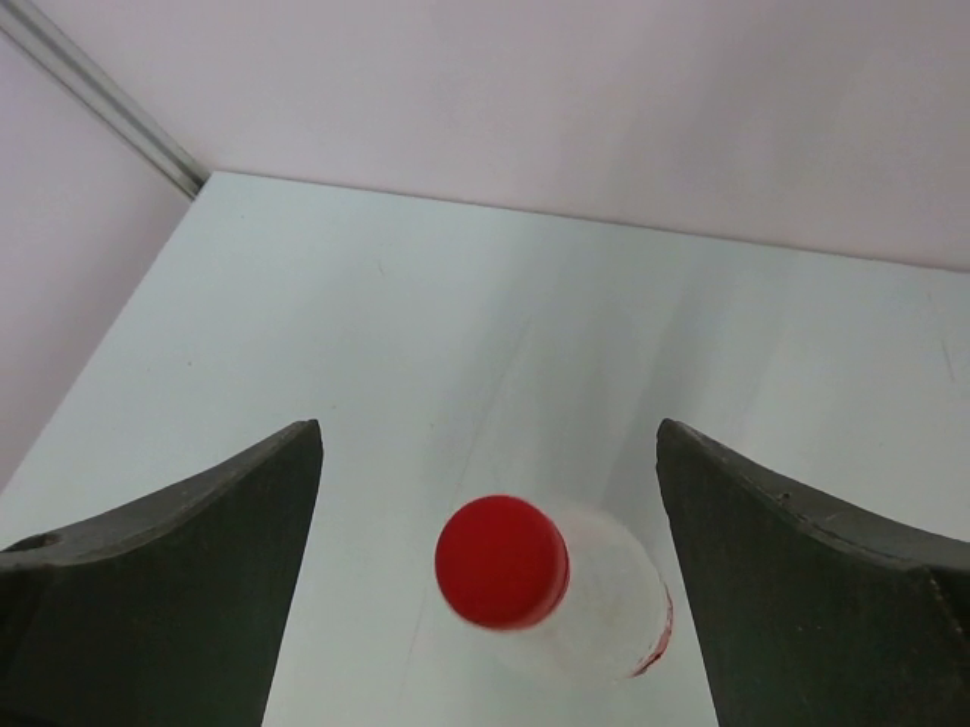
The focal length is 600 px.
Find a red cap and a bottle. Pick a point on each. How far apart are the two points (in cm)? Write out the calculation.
Red cap: pixel (500, 556), depth ≈ 13.7 cm
Bottle: pixel (523, 586), depth ≈ 13.3 cm
Offset in the image plane ≈ 0.7 cm
Depth offset = 13.7 - 13.3 = 0.4 cm
Distance = √(offset in the image plane² + depth offset²) = √(0.7² + 0.4²) = 0.8 cm
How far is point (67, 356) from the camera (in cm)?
61.8
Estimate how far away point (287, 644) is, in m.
0.391
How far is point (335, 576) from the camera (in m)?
0.401
